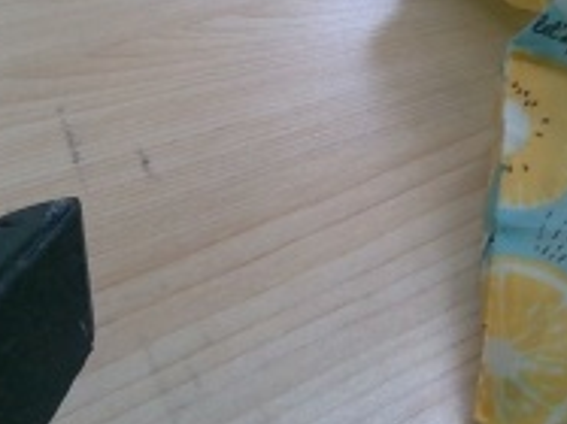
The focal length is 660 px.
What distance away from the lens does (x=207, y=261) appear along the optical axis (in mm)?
198

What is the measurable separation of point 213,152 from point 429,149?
0.075m

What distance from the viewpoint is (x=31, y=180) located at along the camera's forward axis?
21.5 cm

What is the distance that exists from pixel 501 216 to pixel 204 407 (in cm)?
9.3

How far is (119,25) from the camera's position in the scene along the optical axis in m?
0.268

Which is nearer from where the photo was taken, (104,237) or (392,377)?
(392,377)

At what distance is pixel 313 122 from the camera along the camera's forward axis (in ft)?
0.776

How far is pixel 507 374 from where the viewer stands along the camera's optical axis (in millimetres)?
163

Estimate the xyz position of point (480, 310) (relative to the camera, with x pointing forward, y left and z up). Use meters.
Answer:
(0.190, -0.057, -0.029)

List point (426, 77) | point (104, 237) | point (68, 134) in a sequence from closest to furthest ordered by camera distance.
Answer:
point (104, 237), point (68, 134), point (426, 77)

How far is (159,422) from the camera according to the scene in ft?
0.550

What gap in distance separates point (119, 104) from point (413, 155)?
0.352 ft

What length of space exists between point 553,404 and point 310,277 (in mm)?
73

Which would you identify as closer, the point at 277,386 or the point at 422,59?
the point at 277,386

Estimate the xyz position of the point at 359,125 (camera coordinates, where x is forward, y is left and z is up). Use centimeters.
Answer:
(23.7, -2.8, 3.1)

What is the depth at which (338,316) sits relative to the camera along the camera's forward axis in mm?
188

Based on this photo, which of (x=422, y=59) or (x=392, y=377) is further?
(x=422, y=59)

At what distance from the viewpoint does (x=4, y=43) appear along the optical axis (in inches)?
10.15

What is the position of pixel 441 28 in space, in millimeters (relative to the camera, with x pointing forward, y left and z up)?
(274, -67, 78)

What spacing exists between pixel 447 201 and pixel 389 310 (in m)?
0.047

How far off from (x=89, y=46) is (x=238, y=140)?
79 mm

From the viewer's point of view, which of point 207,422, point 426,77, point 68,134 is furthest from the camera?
point 426,77

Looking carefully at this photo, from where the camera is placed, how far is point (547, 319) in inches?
6.46
